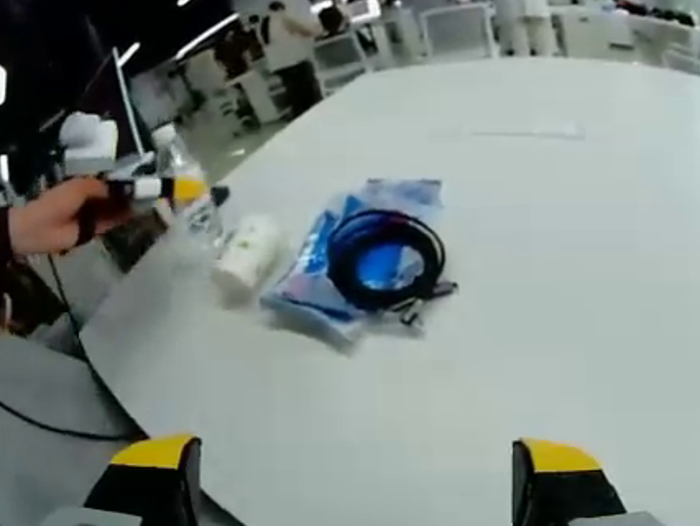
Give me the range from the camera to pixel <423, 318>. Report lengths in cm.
27.9 cm
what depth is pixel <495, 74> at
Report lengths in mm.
730 mm
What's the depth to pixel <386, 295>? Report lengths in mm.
280 mm
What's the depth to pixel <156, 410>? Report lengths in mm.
296 mm
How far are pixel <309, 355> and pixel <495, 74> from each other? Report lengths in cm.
81.5 cm
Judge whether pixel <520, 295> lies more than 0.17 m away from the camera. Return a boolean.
True
